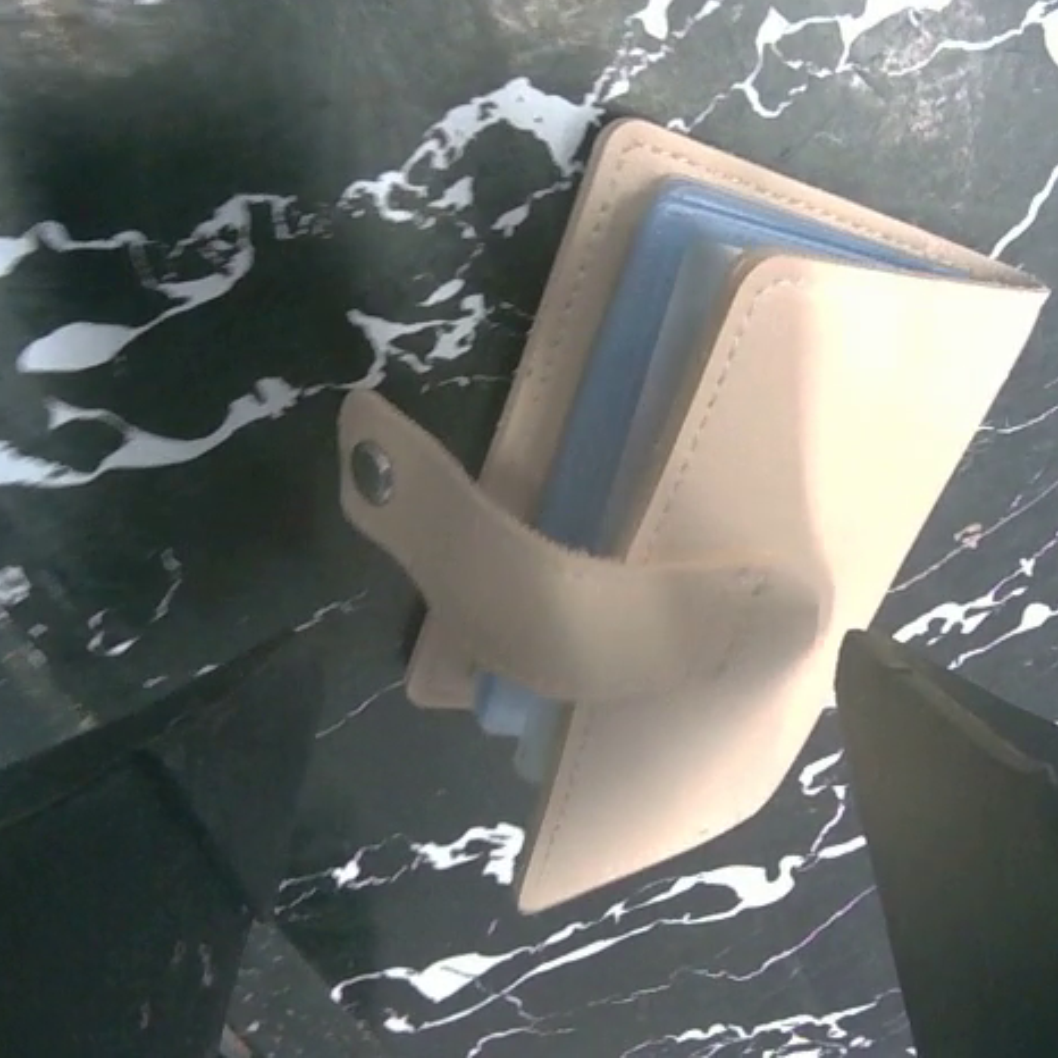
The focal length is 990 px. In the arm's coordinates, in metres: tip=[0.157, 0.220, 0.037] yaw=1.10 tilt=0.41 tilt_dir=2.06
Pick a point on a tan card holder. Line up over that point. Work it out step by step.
Tan card holder: at (670, 636)
Going straight down, the gripper lands at: (537, 639)
Offset right in the image ~ 0.014 m
Offset up in the image ~ 0.010 m
Image right, in the arm's axes = (cos(yaw), sin(yaw)) = (cos(1.10), sin(1.10)) = (0.454, 0.891)
Image up, in the arm's axes = (-sin(yaw), cos(yaw)) = (-0.891, 0.454)
Move = offset right * image right + offset up * image up = 0.014 * (0.454, 0.891) + 0.010 * (-0.891, 0.454) = (-0.003, 0.017) m
Target = tip + move = (0.157, 0.220) + (-0.003, 0.017) = (0.154, 0.237) m
Length of the move = sqrt((-0.003)**2 + 0.017**2) = 0.017 m
Lined up already (within 0.02 m)? 0.017 < 0.02, so yes
